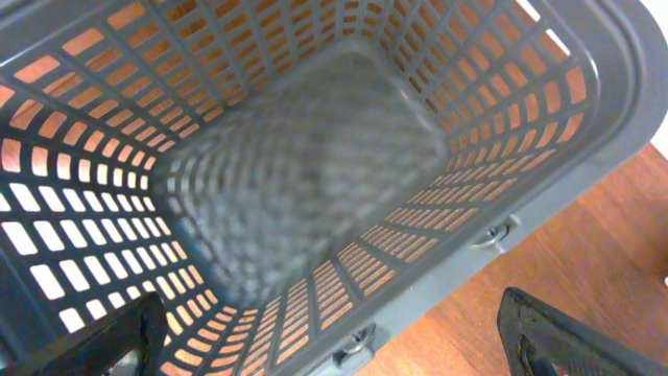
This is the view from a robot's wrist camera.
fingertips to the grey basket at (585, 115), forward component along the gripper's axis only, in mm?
166 millimetres
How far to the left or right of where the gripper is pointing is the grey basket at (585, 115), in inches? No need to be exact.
right: 7 inches
